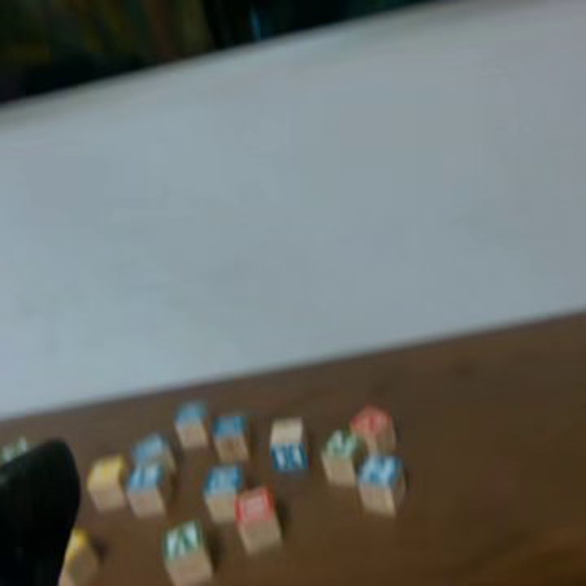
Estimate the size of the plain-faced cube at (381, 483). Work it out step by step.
True size ≈ 4.5 cm
Edge pixels: (381, 456), (381, 513)
Size in pixels = 513 - 456 = 57 px
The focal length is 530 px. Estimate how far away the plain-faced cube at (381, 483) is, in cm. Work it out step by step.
Distance from the camera = focal length * true size / size in pixels = 530 * 4.5 / 57 = 41.8 cm
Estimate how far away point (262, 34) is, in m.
0.606
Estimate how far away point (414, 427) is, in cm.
52.3
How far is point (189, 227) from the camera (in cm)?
62.1
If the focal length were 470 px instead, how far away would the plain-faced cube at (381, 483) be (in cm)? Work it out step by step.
Distance from the camera = focal length * true size / size in pixels = 470 * 4.5 / 57 = 37.1 cm
